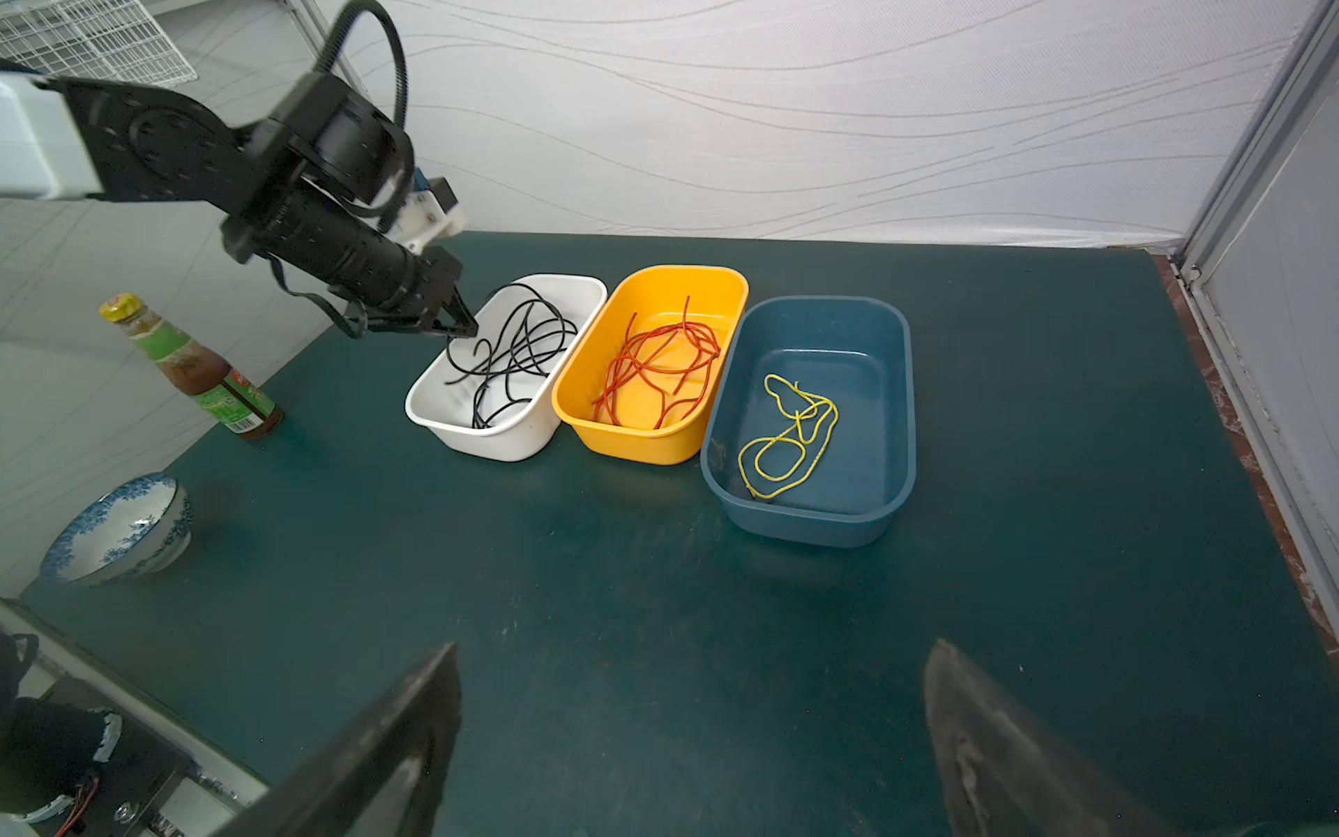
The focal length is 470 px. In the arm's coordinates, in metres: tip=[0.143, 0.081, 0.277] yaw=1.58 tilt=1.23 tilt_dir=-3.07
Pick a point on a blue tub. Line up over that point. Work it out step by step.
Blue tub: pixel (796, 524)
Where the gripper would land: (766, 811)
Error right in the picture ≈ 0.044 m
Error up in the picture ≈ 0.152 m
Picture right, in the arm's axes = (cos(yaw), sin(yaw)) = (cos(1.58), sin(1.58)) = (-0.009, 1.000)
Picture up, in the arm's axes = (-sin(yaw), cos(yaw)) = (-1.000, -0.009)
Move = error right * picture right + error up * picture up = 0.044 * (-0.009, 1.000) + 0.152 * (-1.000, -0.009) = (-0.152, 0.043) m
New position = tip + move = (0.143, 0.081) + (-0.152, 0.043) = (-0.009, 0.124) m
Distance to move = sqrt((-0.152)^2 + 0.043^2) = 0.158 m
Lined up before moving (within 0.02 m)? 0.158 >= 0.02, so no
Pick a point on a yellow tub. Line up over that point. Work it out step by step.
Yellow tub: pixel (636, 441)
Where the gripper would land: (766, 811)
Error right in the picture ≈ -0.085 m
Error up in the picture ≈ 0.245 m
Picture right, in the arm's axes = (cos(yaw), sin(yaw)) = (cos(1.58), sin(1.58)) = (-0.009, 1.000)
Picture up, in the arm's axes = (-sin(yaw), cos(yaw)) = (-1.000, -0.009)
Move = error right * picture right + error up * picture up = -0.085 * (-0.009, 1.000) + 0.245 * (-1.000, -0.009) = (-0.244, -0.087) m
New position = tip + move = (0.143, 0.081) + (-0.244, -0.087) = (-0.101, -0.006) m
Distance to move = sqrt((-0.244)^2 + (-0.087)^2) = 0.259 m
Lined up before moving (within 0.02 m)? 0.259 >= 0.02, so no
